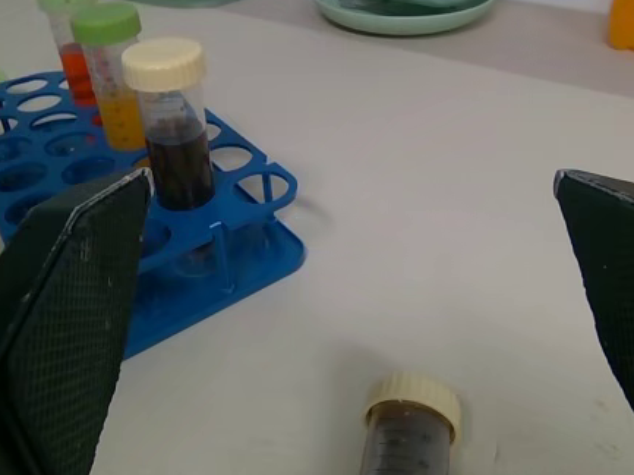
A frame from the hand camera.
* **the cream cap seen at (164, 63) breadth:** 3 cm
